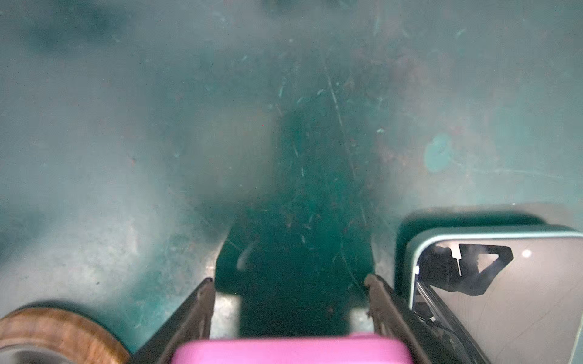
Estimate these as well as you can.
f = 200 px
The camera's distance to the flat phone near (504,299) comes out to 3.6 inches.
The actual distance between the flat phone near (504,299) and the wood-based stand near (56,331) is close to 8.4 inches.
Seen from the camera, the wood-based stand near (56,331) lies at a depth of 4.0 inches.
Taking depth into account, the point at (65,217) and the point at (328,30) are 5.6 inches apart.
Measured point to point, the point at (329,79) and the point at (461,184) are 2.8 inches apart.
